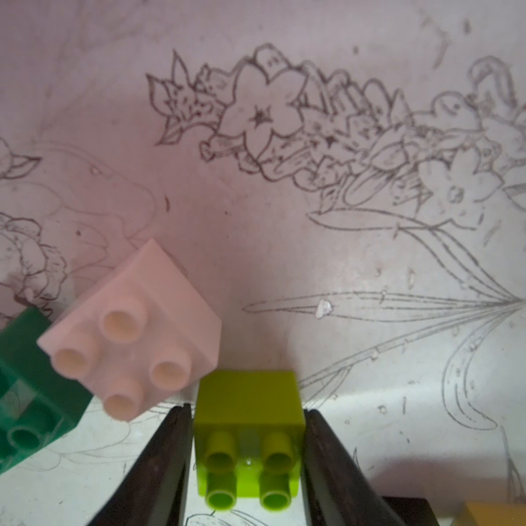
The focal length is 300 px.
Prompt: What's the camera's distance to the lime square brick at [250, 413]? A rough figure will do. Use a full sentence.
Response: Looking through the camera, the lime square brick at [250, 413] is about 8 centimeters away.

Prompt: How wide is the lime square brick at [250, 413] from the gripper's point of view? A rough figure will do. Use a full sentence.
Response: The physical width of the lime square brick at [250, 413] comes out to 3 centimeters.

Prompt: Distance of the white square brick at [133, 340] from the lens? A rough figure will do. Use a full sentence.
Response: From the viewpoint of this photo, the white square brick at [133, 340] is 7 centimeters away.

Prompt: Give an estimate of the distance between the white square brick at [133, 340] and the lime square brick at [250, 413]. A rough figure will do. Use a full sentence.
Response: The white square brick at [133, 340] and the lime square brick at [250, 413] are 4 centimeters apart.

